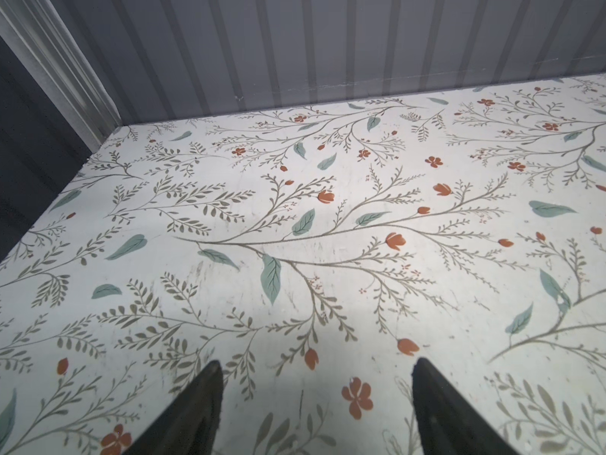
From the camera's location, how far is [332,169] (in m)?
0.261

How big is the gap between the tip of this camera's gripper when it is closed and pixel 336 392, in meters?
0.058

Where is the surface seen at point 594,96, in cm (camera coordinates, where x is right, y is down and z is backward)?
(36.0, -15.2, -29.4)

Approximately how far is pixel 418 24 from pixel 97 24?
0.412 m

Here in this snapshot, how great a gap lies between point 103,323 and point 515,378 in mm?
258

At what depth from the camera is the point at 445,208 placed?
211mm

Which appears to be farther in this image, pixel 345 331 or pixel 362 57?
pixel 362 57

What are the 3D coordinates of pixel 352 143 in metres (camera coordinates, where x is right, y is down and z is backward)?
(0.057, -0.089, -0.287)

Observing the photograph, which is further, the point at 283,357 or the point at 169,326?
the point at 169,326

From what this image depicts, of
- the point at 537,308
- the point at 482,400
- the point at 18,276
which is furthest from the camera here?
the point at 18,276

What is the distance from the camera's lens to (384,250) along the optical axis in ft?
0.631

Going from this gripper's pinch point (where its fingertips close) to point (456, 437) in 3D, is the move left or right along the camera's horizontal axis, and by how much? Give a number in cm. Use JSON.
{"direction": "right", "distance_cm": 3.5}

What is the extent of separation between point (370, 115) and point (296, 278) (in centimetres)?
23.4

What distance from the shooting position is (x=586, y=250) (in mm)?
171

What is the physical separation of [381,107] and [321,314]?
0.276 meters

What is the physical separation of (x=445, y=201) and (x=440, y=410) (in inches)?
7.18

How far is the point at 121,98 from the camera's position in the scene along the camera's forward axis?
0.399 meters

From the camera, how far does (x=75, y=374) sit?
0.164 metres

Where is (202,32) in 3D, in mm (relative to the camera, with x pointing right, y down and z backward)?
(-130, -238, -340)

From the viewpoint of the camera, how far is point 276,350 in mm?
157

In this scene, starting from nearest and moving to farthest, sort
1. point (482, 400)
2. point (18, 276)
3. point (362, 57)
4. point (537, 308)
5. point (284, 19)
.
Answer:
1. point (482, 400)
2. point (537, 308)
3. point (18, 276)
4. point (284, 19)
5. point (362, 57)

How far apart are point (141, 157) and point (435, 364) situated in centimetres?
35.5

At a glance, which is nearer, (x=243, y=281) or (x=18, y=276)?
(x=243, y=281)

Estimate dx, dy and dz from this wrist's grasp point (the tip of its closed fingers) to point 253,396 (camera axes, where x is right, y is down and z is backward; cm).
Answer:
(-3.2, 3.7, -4.9)

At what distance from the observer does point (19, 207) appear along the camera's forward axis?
302 mm

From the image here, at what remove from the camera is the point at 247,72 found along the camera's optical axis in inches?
14.73

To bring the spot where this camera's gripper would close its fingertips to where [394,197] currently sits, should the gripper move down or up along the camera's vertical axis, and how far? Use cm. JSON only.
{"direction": "up", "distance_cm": 7.6}
